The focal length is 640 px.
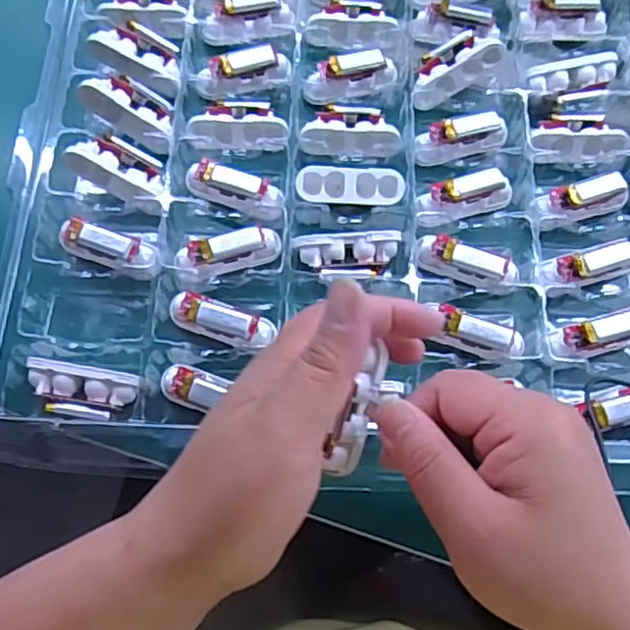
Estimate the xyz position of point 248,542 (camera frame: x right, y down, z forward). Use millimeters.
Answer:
(-21, 73, 204)

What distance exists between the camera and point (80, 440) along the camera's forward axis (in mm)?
346

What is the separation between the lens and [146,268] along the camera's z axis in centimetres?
36.8

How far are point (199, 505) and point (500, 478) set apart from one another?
4.23 inches

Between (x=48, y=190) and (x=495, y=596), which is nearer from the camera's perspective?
(x=495, y=596)

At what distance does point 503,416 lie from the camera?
0.234 meters

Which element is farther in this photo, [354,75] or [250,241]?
[354,75]

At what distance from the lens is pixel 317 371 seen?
213 millimetres

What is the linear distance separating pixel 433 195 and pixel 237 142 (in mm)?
127

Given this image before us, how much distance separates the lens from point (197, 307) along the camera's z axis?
34.9cm

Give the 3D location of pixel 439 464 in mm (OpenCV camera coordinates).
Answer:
(46, 55, 235)

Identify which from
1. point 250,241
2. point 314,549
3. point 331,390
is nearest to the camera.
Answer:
point 331,390

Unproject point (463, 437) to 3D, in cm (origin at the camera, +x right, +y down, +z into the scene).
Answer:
(5.8, 4.7, 24.7)

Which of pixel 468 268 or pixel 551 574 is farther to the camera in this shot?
pixel 468 268

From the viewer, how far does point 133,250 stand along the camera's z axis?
366 millimetres

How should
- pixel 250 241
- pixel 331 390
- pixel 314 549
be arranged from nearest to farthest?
pixel 331 390 < pixel 250 241 < pixel 314 549

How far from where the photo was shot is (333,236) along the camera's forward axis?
14.65 inches

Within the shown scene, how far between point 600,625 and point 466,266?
197 mm

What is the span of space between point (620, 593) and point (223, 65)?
353 millimetres

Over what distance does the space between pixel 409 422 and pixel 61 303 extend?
226mm

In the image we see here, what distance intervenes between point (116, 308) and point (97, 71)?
0.159 m

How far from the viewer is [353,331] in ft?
0.702

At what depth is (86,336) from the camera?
0.369m
